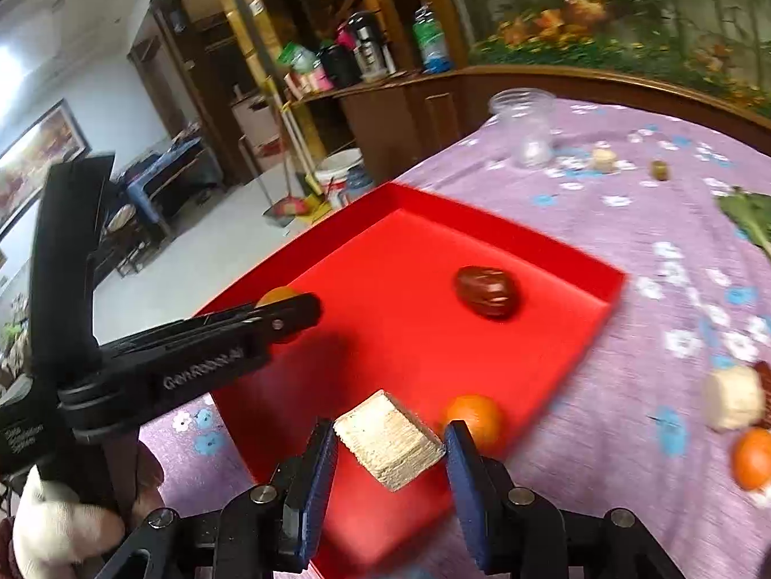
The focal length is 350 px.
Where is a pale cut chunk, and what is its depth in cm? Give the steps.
Location: (385, 436)
Edges: (359, 404), (419, 474)
Size in the image = sqrt((419 - 359)^2 + (474 - 404)^2) = 92 px
Real size ≈ 3.1 cm
Distance = focal length * real size / size in the image = 350 * 3.1 / 92 = 11.8 cm
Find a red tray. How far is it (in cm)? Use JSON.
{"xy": [381, 263], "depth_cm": 28.7}
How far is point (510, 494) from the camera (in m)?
0.076
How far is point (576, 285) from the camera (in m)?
0.216
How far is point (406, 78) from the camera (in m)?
1.168
